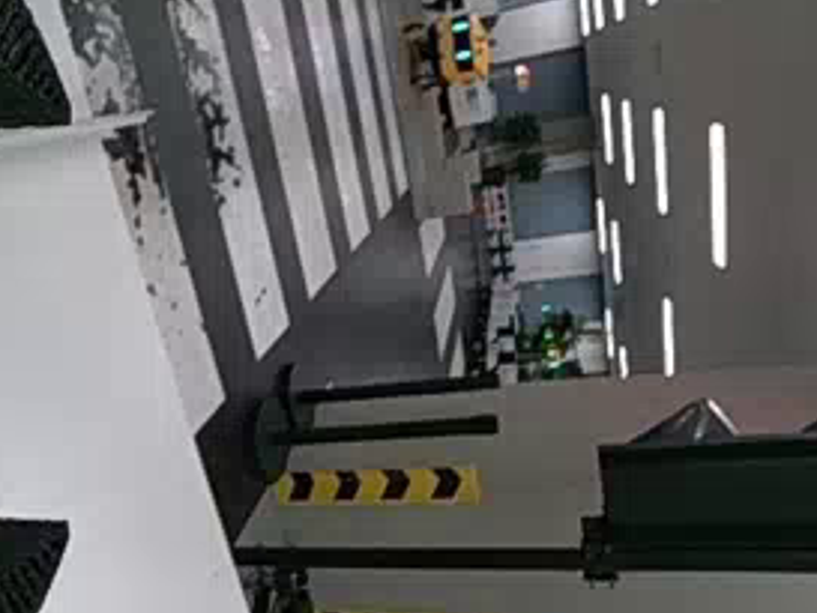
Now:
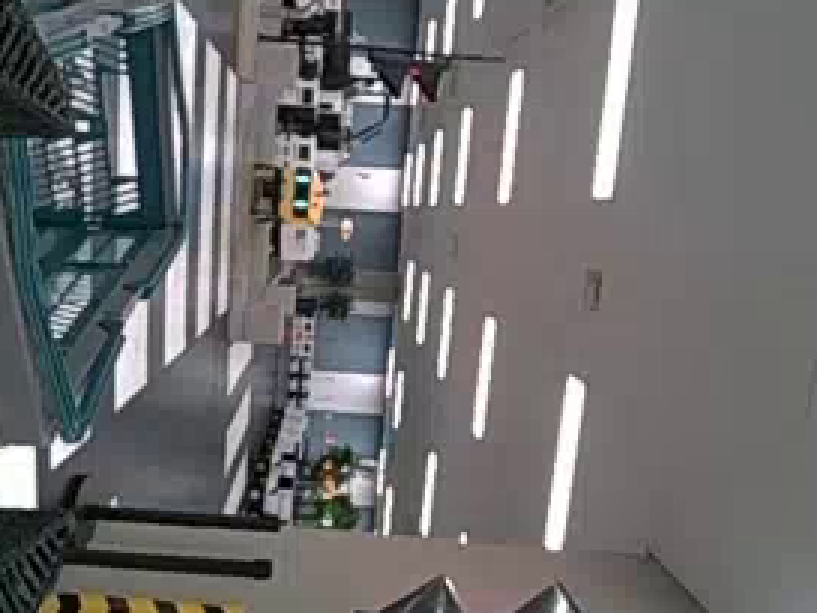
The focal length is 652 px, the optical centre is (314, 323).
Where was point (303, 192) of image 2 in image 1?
[463, 42]
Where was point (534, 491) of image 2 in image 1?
[807, 312]
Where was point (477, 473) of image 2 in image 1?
[726, 306]
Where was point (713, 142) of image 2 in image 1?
out of view
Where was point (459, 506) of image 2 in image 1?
[709, 345]
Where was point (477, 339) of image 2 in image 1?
[703, 156]
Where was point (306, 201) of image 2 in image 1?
[469, 50]
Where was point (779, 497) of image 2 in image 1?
out of view
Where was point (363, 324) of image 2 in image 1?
[560, 181]
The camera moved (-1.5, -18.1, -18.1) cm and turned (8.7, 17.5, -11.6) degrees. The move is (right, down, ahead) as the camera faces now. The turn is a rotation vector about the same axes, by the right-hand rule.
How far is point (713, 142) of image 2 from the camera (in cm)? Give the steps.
Match in image 1: out of view, so can't triangulate
Estimated depth ~ 288.0 cm
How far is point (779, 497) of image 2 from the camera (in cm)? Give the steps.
Match in image 1: out of view, so can't triangulate
Estimated depth ~ 230.1 cm
